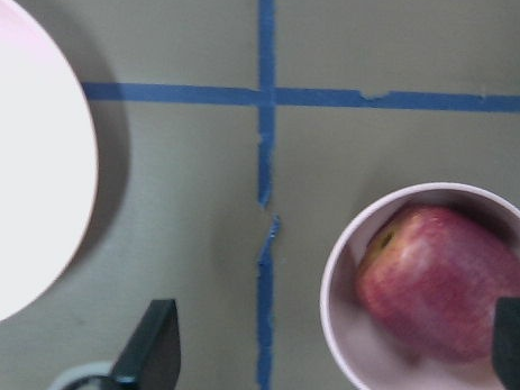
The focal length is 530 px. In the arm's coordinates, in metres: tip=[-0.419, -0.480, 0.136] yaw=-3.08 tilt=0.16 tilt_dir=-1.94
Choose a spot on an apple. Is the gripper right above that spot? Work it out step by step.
Apple: at (436, 271)
Going straight down, the gripper lands at: (305, 240)
Error right in the picture ~ 0.061 m
Error up in the picture ~ -0.009 m
Picture right, in the arm's axes = (cos(yaw), sin(yaw)) = (cos(-3.08), sin(-3.08)) = (-0.998, -0.062)
Picture up, in the arm's axes = (-sin(yaw), cos(yaw)) = (0.062, -0.998)
Move = error right * picture right + error up * picture up = 0.061 * (-0.998, -0.062) + (-0.009) * (0.062, -0.998) = (-0.061, 0.005) m
Goal = tip + move = (-0.419, -0.480) + (-0.061, 0.005) = (-0.480, -0.475) m
Length of the move = sqrt((-0.061)**2 + 0.005**2) = 0.061 m
Lined up (within 0.02 m)? 0.061 >= 0.02, so no
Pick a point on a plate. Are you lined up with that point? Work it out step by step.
Plate: at (11, 133)
Going straight down, the gripper lands at: (305, 240)
Error right in the picture ~ -0.163 m
Error up in the picture ~ 0.065 m
Picture right, in the arm's axes = (cos(yaw), sin(yaw)) = (cos(-3.08), sin(-3.08)) = (-0.998, -0.062)
Picture up, in the arm's axes = (-sin(yaw), cos(yaw)) = (0.062, -0.998)
Move = error right * picture right + error up * picture up = -0.163 * (-0.998, -0.062) + 0.065 * (0.062, -0.998) = (0.167, -0.055) m
Goal = tip + move = (-0.419, -0.480) + (0.167, -0.055) = (-0.252, -0.535) m
Length of the move = sqrt(0.167**2 + (-0.055)**2) = 0.176 m
Lined up (within 0.02 m)? 0.176 >= 0.02, so no
